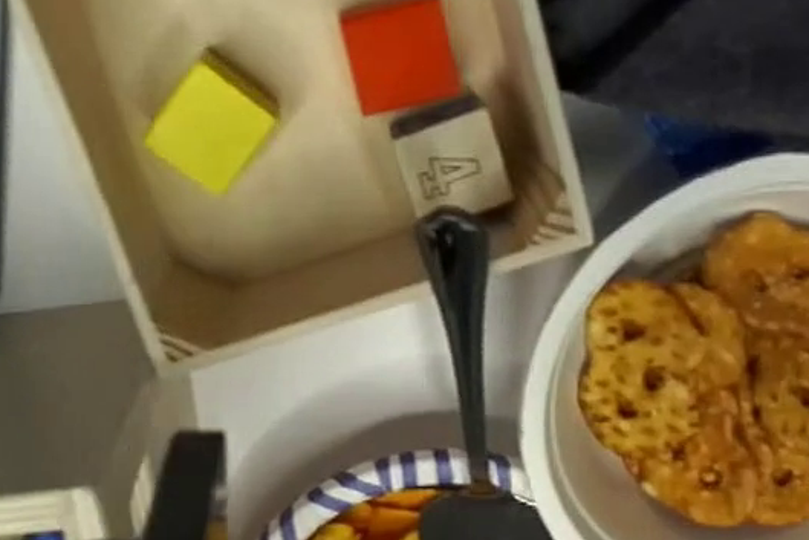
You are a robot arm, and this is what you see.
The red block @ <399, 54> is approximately 3.0 centimetres in width.
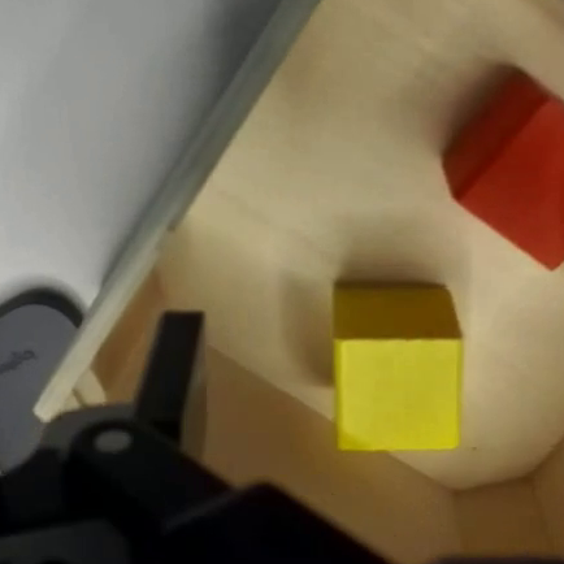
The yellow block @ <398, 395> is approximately 3.0 centimetres in width.
